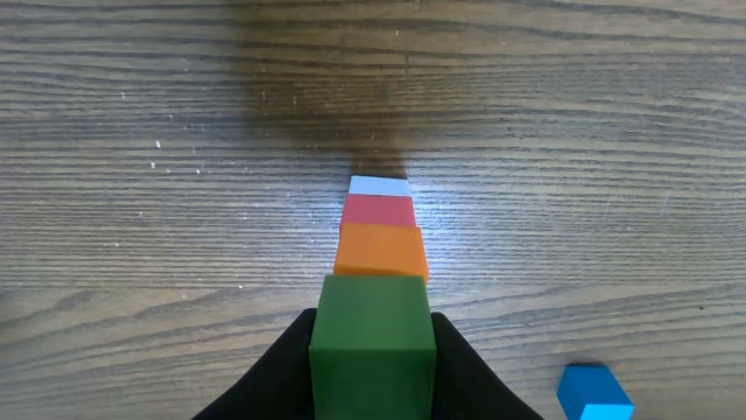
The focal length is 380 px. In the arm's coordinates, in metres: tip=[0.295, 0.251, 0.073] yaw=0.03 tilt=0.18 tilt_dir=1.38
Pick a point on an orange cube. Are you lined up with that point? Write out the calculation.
Orange cube: pixel (381, 250)
Where the gripper would land: (375, 327)
Error right in the image ≈ 0.001 m
Error up in the image ≈ 0.007 m
Image right, in the arm's axes = (cos(yaw), sin(yaw)) = (cos(0.03), sin(0.03)) = (1.000, 0.030)
Image up, in the arm's axes = (-sin(yaw), cos(yaw)) = (-0.030, 1.000)
Move = error right × image right + error up × image up = 0.001 × (1.000, 0.030) + 0.007 × (-0.030, 1.000) = (0.001, 0.007) m
Goal = tip + move = (0.295, 0.251) + (0.001, 0.007) = (0.296, 0.258) m
Length of the move = √(0.001² + 0.007²) = 0.007 m
Lined up (within 0.02 m)? 0.007 < 0.02, so yes
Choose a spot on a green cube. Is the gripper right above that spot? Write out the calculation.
Green cube: pixel (371, 350)
Where the gripper would land: (375, 327)
Error right in the image ≈ -0.001 m
Error up in the image ≈ 0.007 m (as if seen from straight overhead; perspective puts the point's pixel below the landing spot)
Image right, in the arm's axes = (cos(yaw), sin(yaw)) = (cos(0.03), sin(0.03)) = (1.000, 0.030)
Image up, in the arm's axes = (-sin(yaw), cos(yaw)) = (-0.030, 1.000)
Move = error right × image right + error up × image up = -0.001 × (1.000, 0.030) + 0.007 × (-0.030, 1.000) = (-0.001, 0.007) m
Goal = tip + move = (0.295, 0.251) + (-0.001, 0.007) = (0.294, 0.258) m
Length of the move = √((-0.001)² + 0.007²) = 0.007 m
Lined up (within 0.02 m)? 0.007 < 0.02, so yes
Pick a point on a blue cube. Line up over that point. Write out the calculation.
Blue cube: pixel (595, 400)
Where the gripper would land: (375, 327)
Error right in the image ≈ 0.113 m
Error up in the image ≈ -0.112 m
Image right, in the arm's axes = (cos(yaw), sin(yaw)) = (cos(0.03), sin(0.03)) = (1.000, 0.030)
Image up, in the arm's axes = (-sin(yaw), cos(yaw)) = (-0.030, 1.000)
Move = error right × image right + error up × image up = 0.113 × (1.000, 0.030) + (-0.112) × (-0.030, 1.000) = (0.116, -0.109) m
Goal = tip + move = (0.295, 0.251) + (0.116, -0.109) = (0.411, 0.142) m
Length of the move = √(0.116² + (-0.109)²) = 0.159 m
Lined up before moving (within 0.02 m)? 0.159 ≥ 0.02, so no
